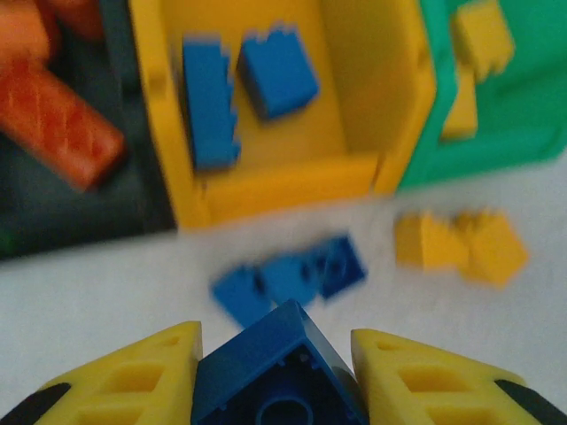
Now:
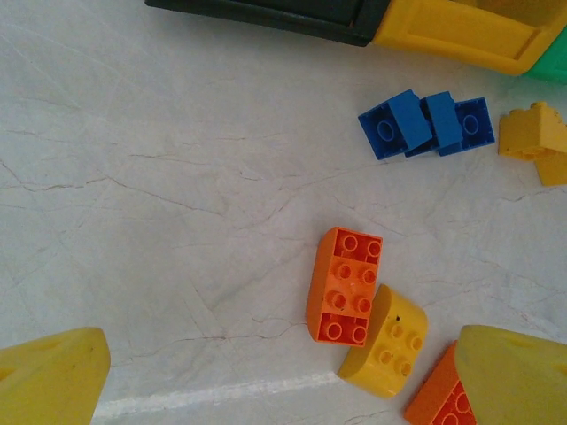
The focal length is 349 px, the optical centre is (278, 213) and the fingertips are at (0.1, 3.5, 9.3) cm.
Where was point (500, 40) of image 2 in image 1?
[336, 184]
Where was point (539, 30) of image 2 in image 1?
[384, 157]
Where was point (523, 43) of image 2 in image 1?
[373, 173]
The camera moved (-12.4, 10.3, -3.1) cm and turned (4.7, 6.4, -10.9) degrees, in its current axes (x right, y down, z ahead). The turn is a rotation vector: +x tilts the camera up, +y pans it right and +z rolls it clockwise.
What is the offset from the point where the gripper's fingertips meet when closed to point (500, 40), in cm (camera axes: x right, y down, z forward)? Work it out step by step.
Match in image 1: (336, 184)
Lens distortion: small
Without the rotation = (336, 184) rotated by (-4.7, -6.4, 10.9) degrees = (298, 220)
Parallax in x = 298 - 500 = -202 px
Pixels from centre = 298 - 278 = 20 px
Depth = (focal length * move right - pixels from centre * move ahead) / parallax = (349 * (-12.4) - 20 * (-3.1)) / (-202) = (-4327.6 - (-62)) / (-202) = -4265.6 / (-202) = 21.1 cm
Right of the camera: about 13.6 cm
Down from the camera: about -10.6 cm
Offset = (right, down, depth) - fingertips = (13.6, -10.6, 21.1) - (0.1, 3.5, 9.3) = (13.5, -14.1, 11.8) cm
Is that point where the fingertips would close? no
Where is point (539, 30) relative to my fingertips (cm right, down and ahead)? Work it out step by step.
Match in image 1: (384, 157)
Lens distortion: small
Without the rotation = (384, 157) rotated by (-4.7, -6.4, 10.9) degrees = (348, 204)
Parallax in x = 348 - 539 = -191 px
Pixels from centre = 348 - 278 = 70 px
Depth = (focal length * move right - pixels from centre * move ahead) / parallax = (349 * (-12.4) - 70 * (-3.1)) / (-191) = (-4327.6 - (-217)) / (-191) = -4110.6 / (-191) = 21.5 cm
Right of the camera: about 16.3 cm
Down from the camera: about -11.4 cm
Offset = (right, down, depth) - fingertips = (16.3, -11.4, 21.5) - (0.1, 3.5, 9.3) = (16.2, -14.9, 12.2) cm
Is that point where the fingertips would close? no
